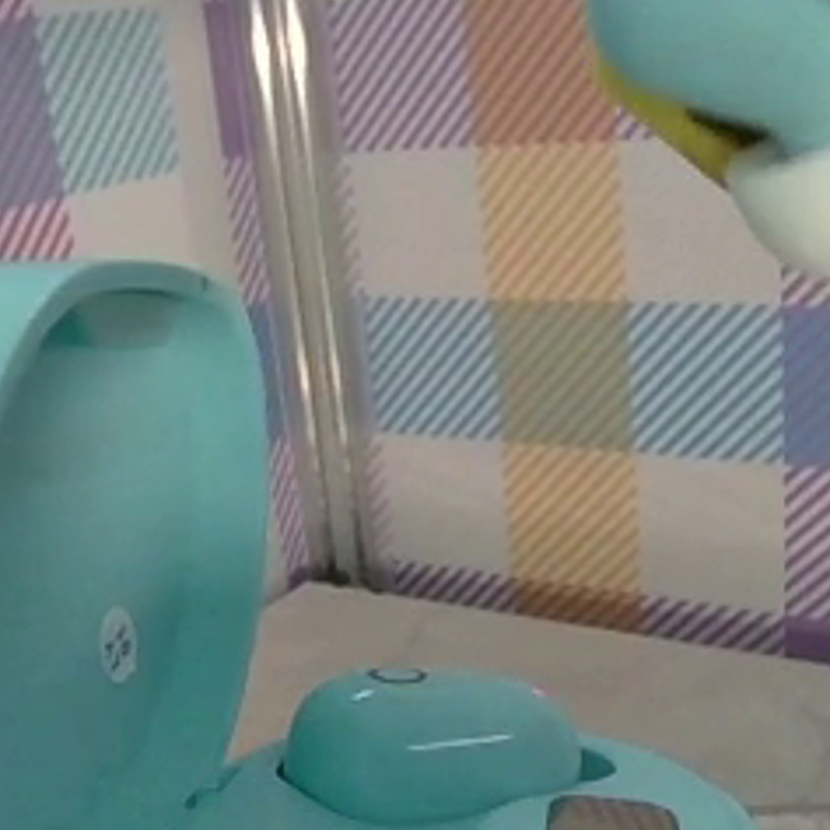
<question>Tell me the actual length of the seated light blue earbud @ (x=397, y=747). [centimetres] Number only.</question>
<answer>2.0</answer>
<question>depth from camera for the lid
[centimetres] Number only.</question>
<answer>7.7</answer>
